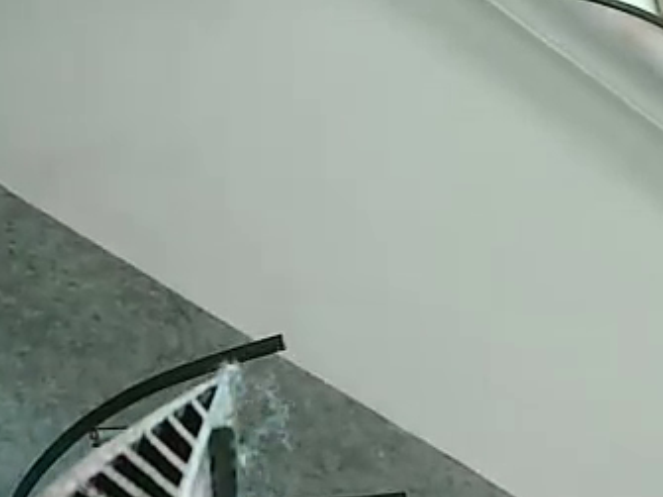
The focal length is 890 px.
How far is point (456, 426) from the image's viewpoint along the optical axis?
1.606 ft

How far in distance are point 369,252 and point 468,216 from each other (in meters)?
0.053

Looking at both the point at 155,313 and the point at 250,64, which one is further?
the point at 155,313

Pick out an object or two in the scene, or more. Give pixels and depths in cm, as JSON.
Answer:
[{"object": "pale wall", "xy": [254, 96], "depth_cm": 37.9}]

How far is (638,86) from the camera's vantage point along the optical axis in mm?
309

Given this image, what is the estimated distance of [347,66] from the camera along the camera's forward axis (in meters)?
0.355

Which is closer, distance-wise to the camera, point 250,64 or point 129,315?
point 250,64

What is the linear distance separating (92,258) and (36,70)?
0.344 ft

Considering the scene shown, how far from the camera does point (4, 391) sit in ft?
1.287

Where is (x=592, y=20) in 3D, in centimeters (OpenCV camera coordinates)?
(8.4, -7.3, 29.4)

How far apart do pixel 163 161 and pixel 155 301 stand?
0.086 meters

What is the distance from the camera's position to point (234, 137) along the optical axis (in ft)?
1.300

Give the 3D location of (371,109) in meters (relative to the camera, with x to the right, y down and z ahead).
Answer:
(0.016, -0.056, 0.367)

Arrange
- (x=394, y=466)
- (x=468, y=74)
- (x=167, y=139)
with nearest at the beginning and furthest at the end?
(x=468, y=74), (x=167, y=139), (x=394, y=466)

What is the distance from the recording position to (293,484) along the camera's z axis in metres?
0.446

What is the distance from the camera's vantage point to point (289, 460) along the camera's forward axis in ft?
1.485

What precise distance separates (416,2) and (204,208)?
0.509ft

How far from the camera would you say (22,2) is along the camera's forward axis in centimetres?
37.9
